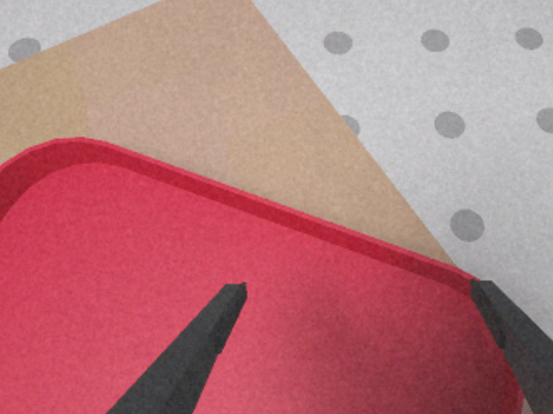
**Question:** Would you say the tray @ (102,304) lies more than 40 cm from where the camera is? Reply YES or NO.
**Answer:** NO

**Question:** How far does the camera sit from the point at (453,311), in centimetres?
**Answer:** 22.6 cm

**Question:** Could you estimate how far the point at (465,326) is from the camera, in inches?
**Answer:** 8.8 in

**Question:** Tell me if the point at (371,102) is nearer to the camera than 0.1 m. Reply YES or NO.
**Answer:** NO

